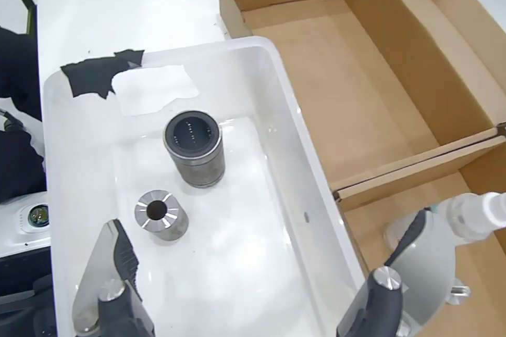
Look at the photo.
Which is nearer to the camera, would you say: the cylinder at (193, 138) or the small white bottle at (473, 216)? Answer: Going with the small white bottle.
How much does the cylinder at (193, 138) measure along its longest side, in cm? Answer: Roughly 7.5 centimeters at its longest.
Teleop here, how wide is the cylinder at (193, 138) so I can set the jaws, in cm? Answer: 4.6 centimeters wide.
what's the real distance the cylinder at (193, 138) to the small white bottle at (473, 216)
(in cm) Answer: Close to 24.1 centimeters.
